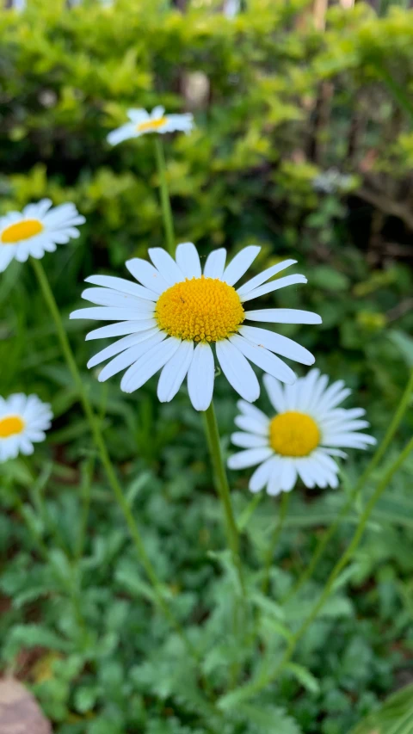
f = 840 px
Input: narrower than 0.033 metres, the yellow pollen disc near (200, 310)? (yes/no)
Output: yes
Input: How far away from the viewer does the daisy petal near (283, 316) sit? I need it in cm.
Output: 17.7 centimetres
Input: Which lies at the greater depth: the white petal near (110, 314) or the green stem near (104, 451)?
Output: the green stem
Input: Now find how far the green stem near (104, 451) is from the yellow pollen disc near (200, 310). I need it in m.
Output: 0.068 metres
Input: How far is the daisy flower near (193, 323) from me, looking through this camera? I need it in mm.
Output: 176 millimetres
